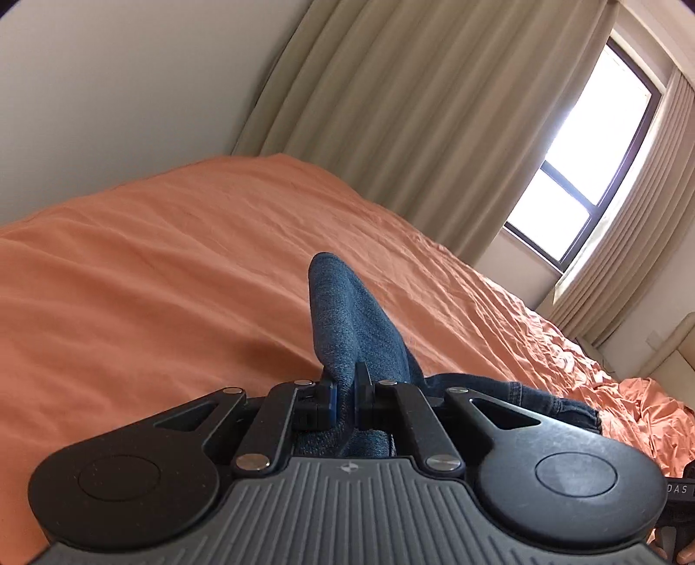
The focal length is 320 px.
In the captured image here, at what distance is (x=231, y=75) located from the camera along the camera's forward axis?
114.6 centimetres

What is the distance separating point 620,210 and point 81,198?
7.069 feet

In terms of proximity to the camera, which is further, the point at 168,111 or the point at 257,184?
the point at 168,111

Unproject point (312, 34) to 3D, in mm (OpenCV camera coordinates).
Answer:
(-183, -1272, 1264)

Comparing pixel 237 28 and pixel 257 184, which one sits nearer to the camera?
pixel 257 184

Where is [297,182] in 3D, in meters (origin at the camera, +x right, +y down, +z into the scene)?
(-0.122, -0.253, 0.745)

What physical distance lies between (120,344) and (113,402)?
52 mm

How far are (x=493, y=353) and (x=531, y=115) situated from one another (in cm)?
131.5

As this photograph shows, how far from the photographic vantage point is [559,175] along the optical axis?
153.3 centimetres

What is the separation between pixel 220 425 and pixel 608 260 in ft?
6.768

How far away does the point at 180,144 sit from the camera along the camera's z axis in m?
1.130

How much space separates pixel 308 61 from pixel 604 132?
174.5 centimetres

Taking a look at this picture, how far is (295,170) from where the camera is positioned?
2.762 ft

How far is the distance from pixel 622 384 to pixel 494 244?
1.031 m

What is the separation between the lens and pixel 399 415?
8.7cm

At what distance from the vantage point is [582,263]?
1.512 meters

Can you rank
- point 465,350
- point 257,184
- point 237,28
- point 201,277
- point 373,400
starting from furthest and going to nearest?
point 237,28, point 257,184, point 465,350, point 201,277, point 373,400

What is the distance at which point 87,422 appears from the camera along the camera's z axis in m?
0.147

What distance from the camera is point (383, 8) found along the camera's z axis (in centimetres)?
116.8

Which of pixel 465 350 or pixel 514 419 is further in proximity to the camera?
pixel 465 350

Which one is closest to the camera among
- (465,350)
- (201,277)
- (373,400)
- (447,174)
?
(373,400)

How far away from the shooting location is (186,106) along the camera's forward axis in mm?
1012

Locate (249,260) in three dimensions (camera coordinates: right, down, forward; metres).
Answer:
(-0.124, -0.036, 0.393)
